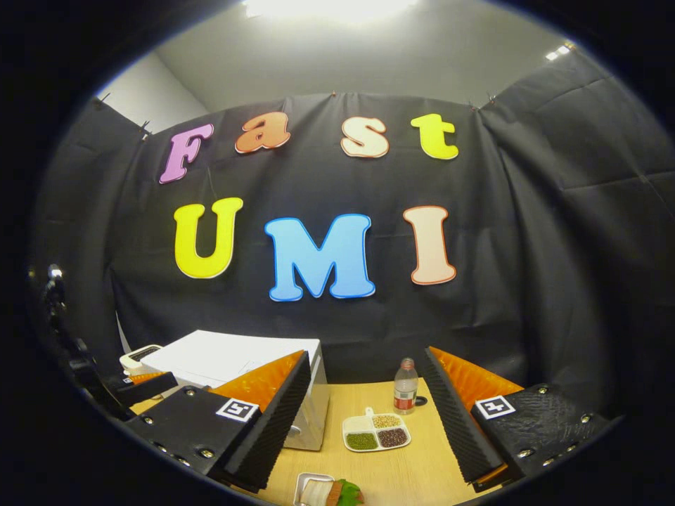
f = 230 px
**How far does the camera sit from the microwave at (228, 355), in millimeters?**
~439mm

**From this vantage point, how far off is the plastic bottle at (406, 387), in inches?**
~17.1in

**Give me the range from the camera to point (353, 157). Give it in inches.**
~29.0in

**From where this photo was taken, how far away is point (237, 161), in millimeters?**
~715mm

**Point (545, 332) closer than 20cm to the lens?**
no

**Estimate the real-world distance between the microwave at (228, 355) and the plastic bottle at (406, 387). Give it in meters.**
~0.438m

